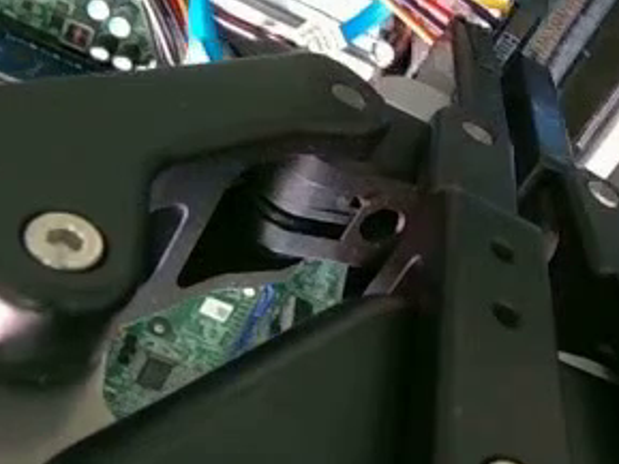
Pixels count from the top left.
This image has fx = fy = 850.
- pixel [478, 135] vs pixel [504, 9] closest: pixel [478, 135]
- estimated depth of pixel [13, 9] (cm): 33.8
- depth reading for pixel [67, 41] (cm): 33.6
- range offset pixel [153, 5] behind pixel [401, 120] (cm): 14.8
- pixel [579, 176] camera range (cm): 12.8
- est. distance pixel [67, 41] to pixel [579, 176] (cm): 25.7
